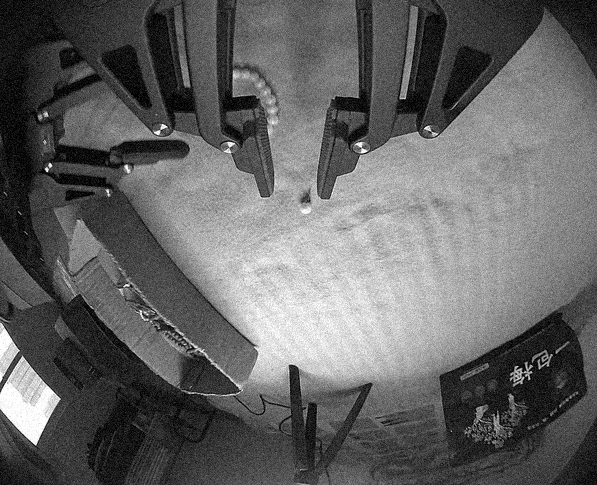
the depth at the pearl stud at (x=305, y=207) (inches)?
6.5 inches
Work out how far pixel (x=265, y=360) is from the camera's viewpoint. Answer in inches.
11.6 inches
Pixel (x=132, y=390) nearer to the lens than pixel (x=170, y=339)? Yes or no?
no
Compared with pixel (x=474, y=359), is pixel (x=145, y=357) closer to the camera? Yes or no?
no
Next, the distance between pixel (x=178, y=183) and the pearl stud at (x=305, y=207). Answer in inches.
4.5 inches
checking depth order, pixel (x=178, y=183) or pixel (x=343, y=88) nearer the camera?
pixel (x=343, y=88)
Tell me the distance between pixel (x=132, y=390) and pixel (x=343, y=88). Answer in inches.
135.7 inches
